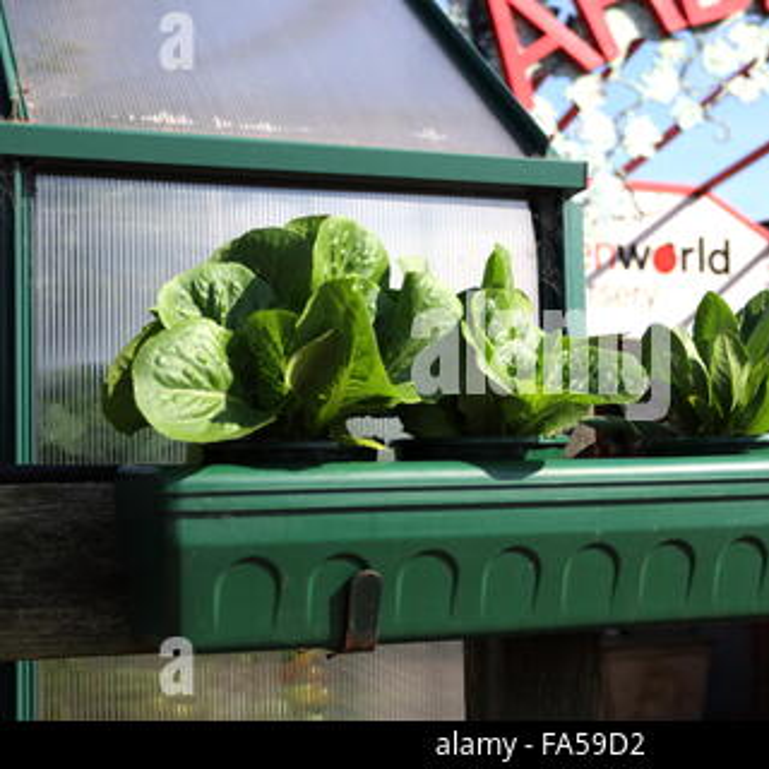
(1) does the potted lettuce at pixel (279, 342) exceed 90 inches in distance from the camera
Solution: No
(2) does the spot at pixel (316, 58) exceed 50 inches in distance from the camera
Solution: Yes
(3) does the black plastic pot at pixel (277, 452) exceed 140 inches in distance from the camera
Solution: No
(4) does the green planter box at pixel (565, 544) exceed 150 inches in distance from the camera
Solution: No
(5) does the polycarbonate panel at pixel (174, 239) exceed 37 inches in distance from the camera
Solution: Yes
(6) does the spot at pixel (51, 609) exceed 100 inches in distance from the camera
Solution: No
